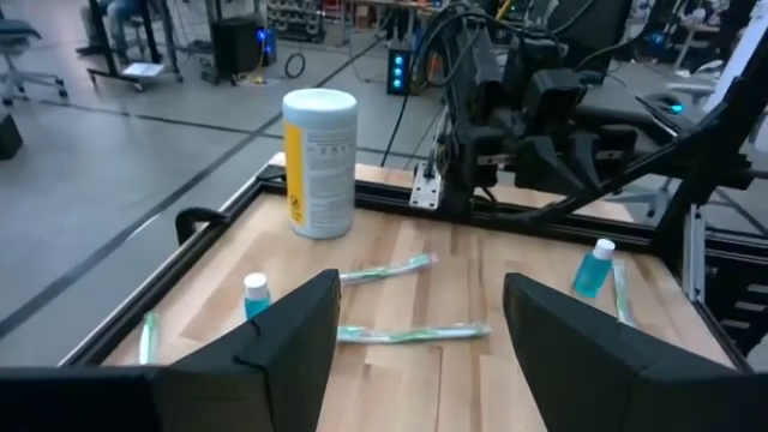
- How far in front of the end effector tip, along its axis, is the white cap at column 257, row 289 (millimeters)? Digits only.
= 261
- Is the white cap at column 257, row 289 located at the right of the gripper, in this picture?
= No
